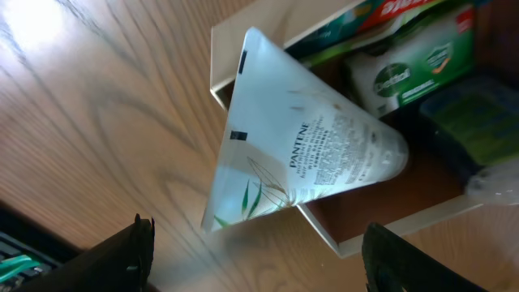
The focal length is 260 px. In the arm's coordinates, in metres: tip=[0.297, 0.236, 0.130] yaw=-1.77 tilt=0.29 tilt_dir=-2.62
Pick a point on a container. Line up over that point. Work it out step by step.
Container: at (406, 227)
Where the gripper would land: (249, 205)
Error right in the image ≈ 0.134 m
Error up in the image ≈ -0.095 m
Image right, in the arm's axes = (cos(yaw), sin(yaw)) = (cos(-1.77), sin(-1.77)) = (-0.198, -0.980)
Image up, in the arm's axes = (-sin(yaw), cos(yaw)) = (0.980, -0.198)
Move = error right × image right + error up × image up = 0.134 × (-0.198, -0.980) + (-0.095) × (0.980, -0.198) = (-0.120, -0.113) m
Target = tip + move = (0.297, 0.236) + (-0.120, -0.113) = (0.177, 0.123) m
Distance to move = √((-0.120)² + (-0.113)²) = 0.165 m
Lined up already (within 0.02 m)? 0.165 ≥ 0.02, so no
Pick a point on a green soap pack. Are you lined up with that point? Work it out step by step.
Green soap pack: at (406, 69)
Where the gripper would land: (249, 205)
Error right in the image ≈ 0.128 m
Error up in the image ≈ 0.017 m
Image right, in the arm's axes = (cos(yaw), sin(yaw)) = (cos(-1.77), sin(-1.77)) = (-0.198, -0.980)
Image up, in the arm's axes = (-sin(yaw), cos(yaw)) = (0.980, -0.198)
Move = error right × image right + error up × image up = 0.128 × (-0.198, -0.980) + 0.017 × (0.980, -0.198) = (-0.009, -0.129) m
Target = tip + move = (0.297, 0.236) + (-0.009, -0.129) = (0.288, 0.107) m
Distance to move = √((-0.009)² + (-0.129)²) = 0.129 m
Lined up (within 0.02 m)? 0.129 ≥ 0.02, so no
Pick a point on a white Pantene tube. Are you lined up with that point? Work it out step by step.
White Pantene tube: at (300, 154)
Where the gripper would land: (249, 205)
Error right in the image ≈ 0.026 m
Error up in the image ≈ 0.010 m
Image right, in the arm's axes = (cos(yaw), sin(yaw)) = (cos(-1.77), sin(-1.77)) = (-0.198, -0.980)
Image up, in the arm's axes = (-sin(yaw), cos(yaw)) = (0.980, -0.198)
Move = error right × image right + error up × image up = 0.026 × (-0.198, -0.980) + 0.010 × (0.980, -0.198) = (0.005, -0.027) m
Target = tip + move = (0.297, 0.236) + (0.005, -0.027) = (0.302, 0.209) m
Distance to move = √(0.005² + (-0.027)²) = 0.027 m
Lined up (within 0.02 m)? 0.027 ≥ 0.02, so no
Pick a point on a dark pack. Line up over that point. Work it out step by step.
Dark pack: at (475, 122)
Where the gripper would land: (249, 205)
Error right in the image ≈ 0.175 m
Error up in the image ≈ -0.015 m (measured in the arm's xy plane; from this camera angle, the point appears above the landing spot)
Image right, in the arm's axes = (cos(yaw), sin(yaw)) = (cos(-1.77), sin(-1.77)) = (-0.198, -0.980)
Image up, in the arm's axes = (-sin(yaw), cos(yaw)) = (0.980, -0.198)
Move = error right × image right + error up × image up = 0.175 × (-0.198, -0.980) + (-0.015) × (0.980, -0.198) = (-0.049, -0.169) m
Target = tip + move = (0.297, 0.236) + (-0.049, -0.169) = (0.248, 0.067) m
Distance to move = √((-0.049)² + (-0.169)²) = 0.176 m
Lined up already (within 0.02 m)? 0.176 ≥ 0.02, so no
